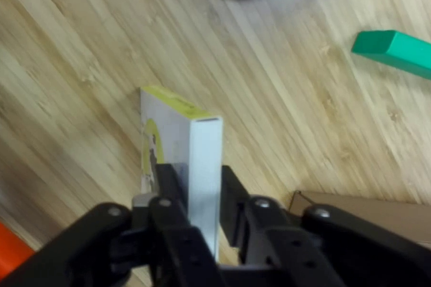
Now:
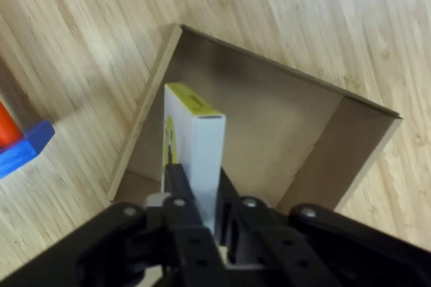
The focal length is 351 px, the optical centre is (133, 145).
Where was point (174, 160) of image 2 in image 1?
moved
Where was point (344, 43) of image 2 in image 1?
out of view
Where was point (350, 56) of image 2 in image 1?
out of view
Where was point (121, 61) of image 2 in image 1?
hidden
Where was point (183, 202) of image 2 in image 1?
on the gripper
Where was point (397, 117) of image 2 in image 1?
out of view
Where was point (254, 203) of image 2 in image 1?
on the gripper
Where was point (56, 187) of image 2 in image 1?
out of view
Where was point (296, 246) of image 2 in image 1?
on the gripper
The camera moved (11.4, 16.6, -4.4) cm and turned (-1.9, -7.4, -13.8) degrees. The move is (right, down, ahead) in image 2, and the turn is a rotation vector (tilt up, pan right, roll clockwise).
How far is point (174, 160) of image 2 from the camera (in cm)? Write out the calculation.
Match in image 1: it moved, so can't triangulate
Depth by eye ≈ 18.2 cm
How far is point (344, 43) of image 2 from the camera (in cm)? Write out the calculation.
Match in image 1: out of view, so can't triangulate
Depth by eye ≈ 30.2 cm
